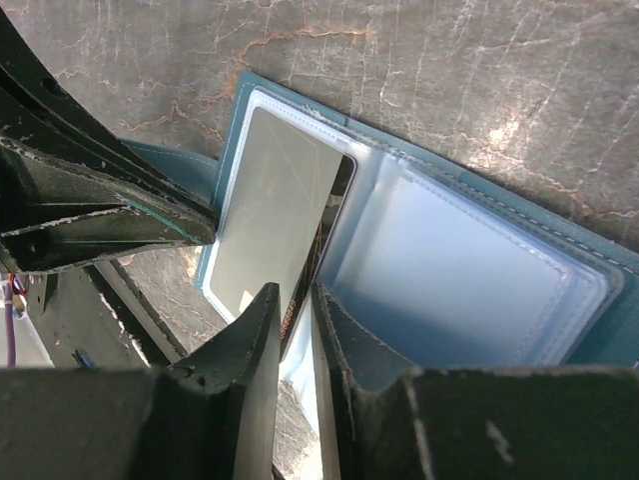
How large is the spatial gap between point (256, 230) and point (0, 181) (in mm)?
96

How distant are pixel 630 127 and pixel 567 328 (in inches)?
1.85

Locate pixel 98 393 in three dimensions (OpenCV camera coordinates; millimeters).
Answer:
(-17, 12, 32)

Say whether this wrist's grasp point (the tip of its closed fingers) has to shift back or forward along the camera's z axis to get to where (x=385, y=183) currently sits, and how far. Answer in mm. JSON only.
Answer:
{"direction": "back", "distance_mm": 23}

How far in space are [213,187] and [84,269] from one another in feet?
0.567

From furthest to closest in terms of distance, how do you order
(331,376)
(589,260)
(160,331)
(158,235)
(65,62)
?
(65,62), (160,331), (158,235), (589,260), (331,376)

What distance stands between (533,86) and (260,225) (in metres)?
0.099

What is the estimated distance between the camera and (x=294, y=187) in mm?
150

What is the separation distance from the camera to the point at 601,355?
10.0 cm

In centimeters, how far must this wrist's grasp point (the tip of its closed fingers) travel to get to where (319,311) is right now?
3.5

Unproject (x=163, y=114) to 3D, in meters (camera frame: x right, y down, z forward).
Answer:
(-0.081, -0.064, 0.218)

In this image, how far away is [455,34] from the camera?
4.75 inches

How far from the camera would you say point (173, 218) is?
0.568 feet

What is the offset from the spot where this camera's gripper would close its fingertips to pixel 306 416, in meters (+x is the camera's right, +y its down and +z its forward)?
(0.003, 0.052, 0.021)

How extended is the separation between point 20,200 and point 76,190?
0.079 feet

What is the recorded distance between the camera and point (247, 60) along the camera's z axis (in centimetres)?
17.4

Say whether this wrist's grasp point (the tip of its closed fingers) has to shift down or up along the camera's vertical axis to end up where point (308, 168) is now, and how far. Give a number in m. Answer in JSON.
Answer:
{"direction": "up", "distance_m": 0.042}

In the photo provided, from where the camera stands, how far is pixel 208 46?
0.189m

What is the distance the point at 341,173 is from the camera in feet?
0.445

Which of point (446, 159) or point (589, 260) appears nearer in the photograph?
point (589, 260)

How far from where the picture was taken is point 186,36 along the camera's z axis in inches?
7.83

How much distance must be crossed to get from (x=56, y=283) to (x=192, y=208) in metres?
0.228

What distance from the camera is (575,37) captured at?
10.3 cm

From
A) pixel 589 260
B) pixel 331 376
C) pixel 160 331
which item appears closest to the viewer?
pixel 331 376

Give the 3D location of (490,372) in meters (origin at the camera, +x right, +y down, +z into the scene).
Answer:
(0.013, 0.010, 0.034)

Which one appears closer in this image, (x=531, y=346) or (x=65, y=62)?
(x=531, y=346)
